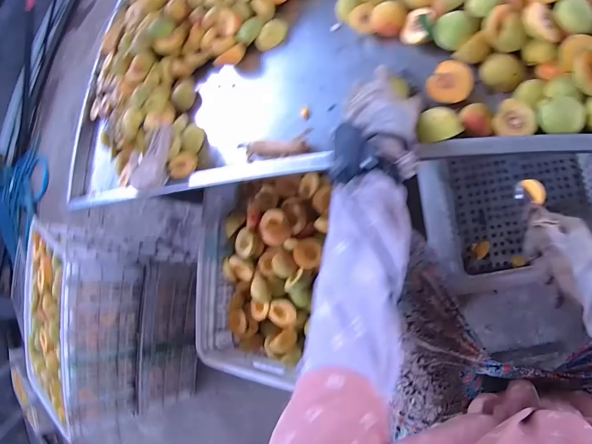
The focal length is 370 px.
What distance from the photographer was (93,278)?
0.781 meters

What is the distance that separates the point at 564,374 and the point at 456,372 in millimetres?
153

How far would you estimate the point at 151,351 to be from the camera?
968 millimetres

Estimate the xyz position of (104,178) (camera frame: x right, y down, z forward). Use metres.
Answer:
(-0.529, -0.112, 0.893)

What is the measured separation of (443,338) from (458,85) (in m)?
0.331

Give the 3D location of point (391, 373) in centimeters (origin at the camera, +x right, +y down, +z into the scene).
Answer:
(7.4, 12.7, 28.3)

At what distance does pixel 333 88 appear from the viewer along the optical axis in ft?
1.843

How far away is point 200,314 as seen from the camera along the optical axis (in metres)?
0.827

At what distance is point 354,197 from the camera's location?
0.355m

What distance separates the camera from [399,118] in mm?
404

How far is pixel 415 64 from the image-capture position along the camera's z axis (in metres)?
0.520

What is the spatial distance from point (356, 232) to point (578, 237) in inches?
8.61

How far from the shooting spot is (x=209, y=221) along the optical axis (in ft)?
2.763

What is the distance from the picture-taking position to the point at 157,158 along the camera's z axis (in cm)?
62.9

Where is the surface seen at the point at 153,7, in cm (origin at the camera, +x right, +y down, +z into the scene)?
(-38.8, -49.8, 74.1)
